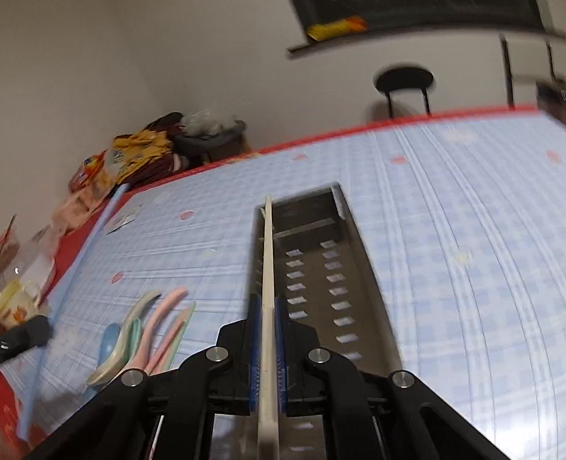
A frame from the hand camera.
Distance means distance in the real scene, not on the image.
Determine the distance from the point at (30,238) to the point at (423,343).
1035 millimeters
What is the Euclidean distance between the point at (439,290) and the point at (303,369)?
167 millimeters
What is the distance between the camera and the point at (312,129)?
1257 millimeters
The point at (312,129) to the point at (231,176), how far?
856 millimeters
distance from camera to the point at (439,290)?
195 millimeters
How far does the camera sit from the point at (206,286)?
295 millimeters
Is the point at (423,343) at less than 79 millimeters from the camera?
No
